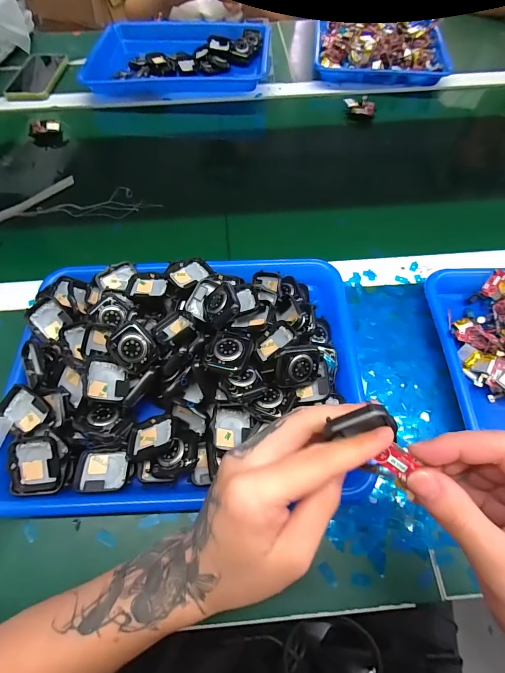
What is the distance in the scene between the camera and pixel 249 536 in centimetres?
16.5

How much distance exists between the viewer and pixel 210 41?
60.8 cm

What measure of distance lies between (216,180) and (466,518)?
1.012m

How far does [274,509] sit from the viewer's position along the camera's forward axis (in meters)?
0.166

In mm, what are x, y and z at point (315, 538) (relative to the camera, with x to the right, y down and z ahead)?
(34, 109, 180)

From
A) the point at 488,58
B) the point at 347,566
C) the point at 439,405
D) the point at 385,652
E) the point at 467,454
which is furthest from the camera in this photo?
the point at 488,58

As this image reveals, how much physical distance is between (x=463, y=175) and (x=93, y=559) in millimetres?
1372

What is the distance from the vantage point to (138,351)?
0.300 metres

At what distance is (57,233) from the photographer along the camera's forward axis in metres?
0.514

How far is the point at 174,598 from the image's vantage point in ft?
0.614

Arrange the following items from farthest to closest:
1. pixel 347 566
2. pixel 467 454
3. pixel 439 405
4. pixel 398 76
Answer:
1. pixel 398 76
2. pixel 439 405
3. pixel 347 566
4. pixel 467 454

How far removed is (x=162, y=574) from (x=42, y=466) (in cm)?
15.2

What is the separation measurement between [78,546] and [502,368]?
0.414 metres

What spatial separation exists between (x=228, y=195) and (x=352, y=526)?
0.961 metres

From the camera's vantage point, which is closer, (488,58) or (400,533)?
(400,533)

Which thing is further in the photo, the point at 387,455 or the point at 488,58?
the point at 488,58

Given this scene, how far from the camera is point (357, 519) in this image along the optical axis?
0.927ft

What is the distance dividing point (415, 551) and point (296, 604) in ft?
0.345

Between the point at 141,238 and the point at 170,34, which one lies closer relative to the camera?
the point at 141,238

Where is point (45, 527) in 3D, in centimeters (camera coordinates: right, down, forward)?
(-17.5, 16.1, 28.1)

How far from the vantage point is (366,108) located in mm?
566

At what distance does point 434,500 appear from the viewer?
0.562ft

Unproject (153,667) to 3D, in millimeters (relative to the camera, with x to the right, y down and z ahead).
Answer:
(-110, 368, 371)
